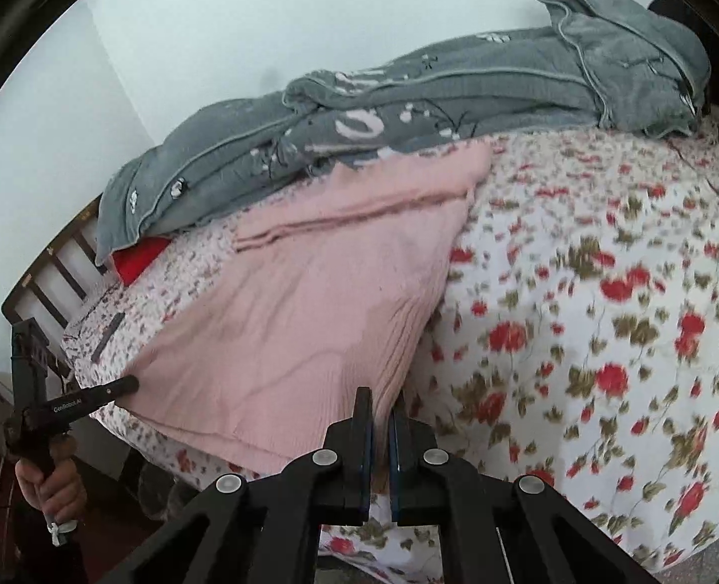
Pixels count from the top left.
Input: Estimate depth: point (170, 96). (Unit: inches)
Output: 35.4
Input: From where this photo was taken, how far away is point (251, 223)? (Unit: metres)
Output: 0.502
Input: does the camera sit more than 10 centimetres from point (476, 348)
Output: yes
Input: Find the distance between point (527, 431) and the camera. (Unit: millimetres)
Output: 134
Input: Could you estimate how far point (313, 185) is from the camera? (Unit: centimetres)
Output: 62.2
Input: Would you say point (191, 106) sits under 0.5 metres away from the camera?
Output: no
